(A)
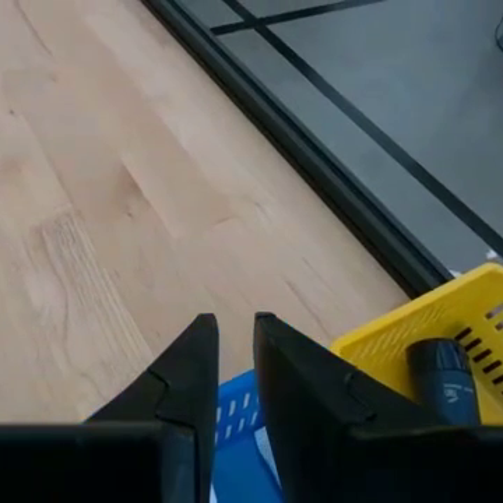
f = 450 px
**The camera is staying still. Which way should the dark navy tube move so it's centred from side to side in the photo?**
Left.

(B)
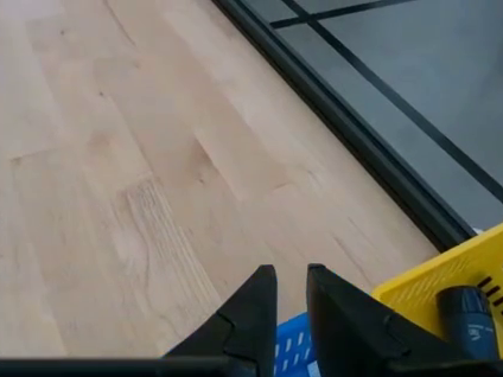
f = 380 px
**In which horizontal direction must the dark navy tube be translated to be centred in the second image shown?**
Left.

